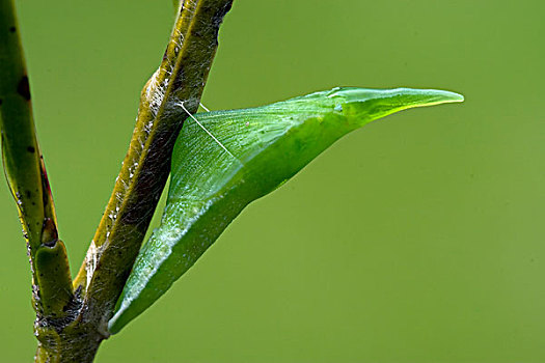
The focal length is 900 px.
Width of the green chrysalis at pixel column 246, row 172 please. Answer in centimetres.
Probably around 0.5 cm.
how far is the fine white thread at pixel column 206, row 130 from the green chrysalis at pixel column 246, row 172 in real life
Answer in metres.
0.003 m
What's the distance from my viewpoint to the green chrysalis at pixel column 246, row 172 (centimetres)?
Approximately 4.9 cm.
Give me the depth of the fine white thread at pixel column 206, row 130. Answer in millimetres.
49 mm.
